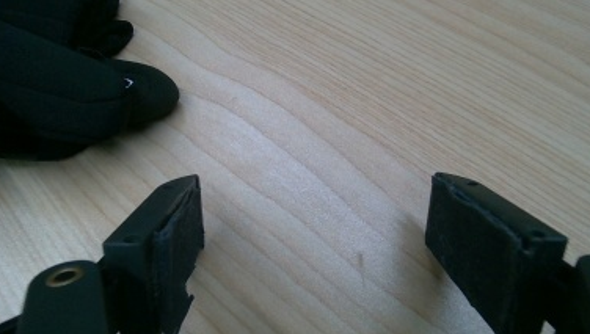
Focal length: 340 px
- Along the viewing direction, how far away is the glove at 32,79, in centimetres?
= 10.0
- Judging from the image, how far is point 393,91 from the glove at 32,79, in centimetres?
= 12.4
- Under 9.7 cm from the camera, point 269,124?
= nope
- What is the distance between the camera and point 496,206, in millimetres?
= 71
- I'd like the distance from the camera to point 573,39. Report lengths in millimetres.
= 156
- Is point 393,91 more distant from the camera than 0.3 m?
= nope
